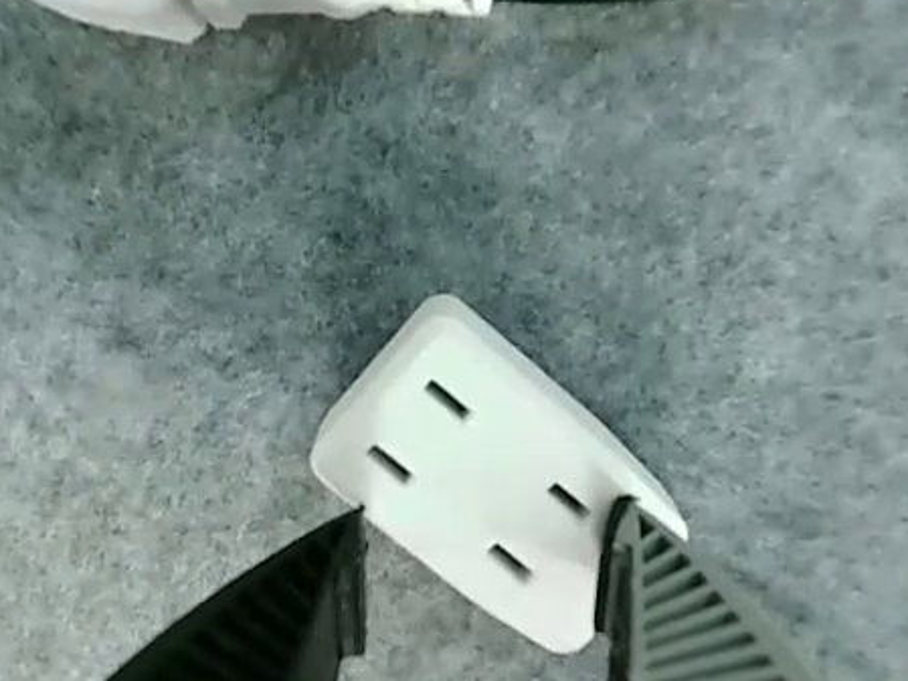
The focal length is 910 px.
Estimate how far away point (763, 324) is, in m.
0.112
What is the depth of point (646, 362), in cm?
11.5
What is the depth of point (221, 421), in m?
0.122
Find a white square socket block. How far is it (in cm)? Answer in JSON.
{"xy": [466, 453], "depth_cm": 11.9}
